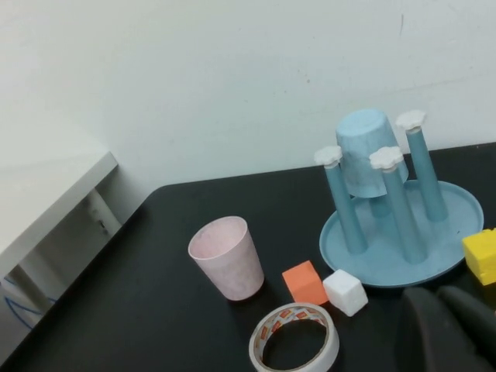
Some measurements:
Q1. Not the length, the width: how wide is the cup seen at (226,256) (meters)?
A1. 0.065

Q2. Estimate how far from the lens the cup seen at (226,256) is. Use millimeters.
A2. 502

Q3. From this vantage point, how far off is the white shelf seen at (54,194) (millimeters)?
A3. 905

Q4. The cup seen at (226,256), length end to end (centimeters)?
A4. 9.9

